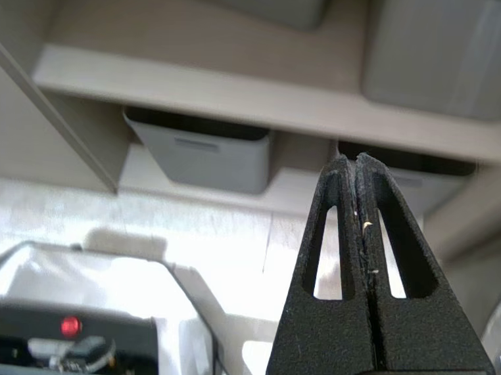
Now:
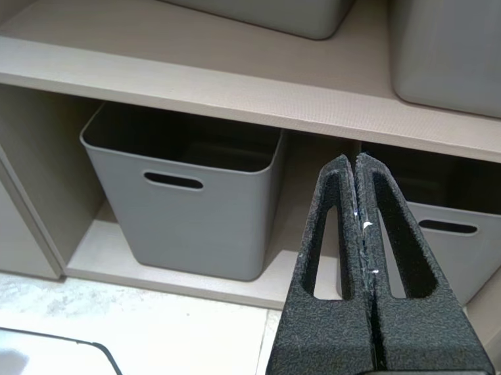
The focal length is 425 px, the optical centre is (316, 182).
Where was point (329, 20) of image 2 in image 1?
[314, 16]
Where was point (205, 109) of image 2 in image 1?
[218, 112]
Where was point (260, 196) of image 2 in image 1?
[262, 153]
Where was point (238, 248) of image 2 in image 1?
[248, 179]
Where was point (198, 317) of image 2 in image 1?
[220, 221]
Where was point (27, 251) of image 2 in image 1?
[89, 179]
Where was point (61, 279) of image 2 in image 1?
[114, 192]
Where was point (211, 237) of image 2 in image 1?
[227, 172]
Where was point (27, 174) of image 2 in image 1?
[84, 134]
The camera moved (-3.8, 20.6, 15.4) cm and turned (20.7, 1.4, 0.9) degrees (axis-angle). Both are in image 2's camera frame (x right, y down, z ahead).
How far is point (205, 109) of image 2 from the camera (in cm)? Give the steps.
Same point in image 1: (218, 112)
Lens distortion: small
With the camera's turn undone = (218, 112) rotated by (-20.7, -1.4, -0.9) degrees = (206, 269)
Disparity in y = 269 − 109 = 160 px
Pixels from centre = 269 − 182 = 87 px
Depth = (focal length × move down − pixels from centre × move ahead) ÷ disparity = (425 × 20.6 − 87 × 15.4) ÷ 160 = (8755 − 1339.8) ÷ 160 = 7415.2 ÷ 160 = 46.3 cm
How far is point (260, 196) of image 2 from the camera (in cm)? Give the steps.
Same point in image 1: (262, 153)
Lens distortion: small
With the camera's turn undone = (262, 153) rotated by (-20.7, -1.4, -0.9) degrees = (250, 311)
Disparity in y = 311 − 196 = 115 px
Pixels from centre = 311 − 182 = 129 px
Depth = (focal length × move down − pixels from centre × move ahead) ÷ disparity = (425 × 20.6 − 129 × 15.4) ÷ 115 = (8755 − 1986.6) ÷ 115 = 6768.4 ÷ 115 = 58.9 cm
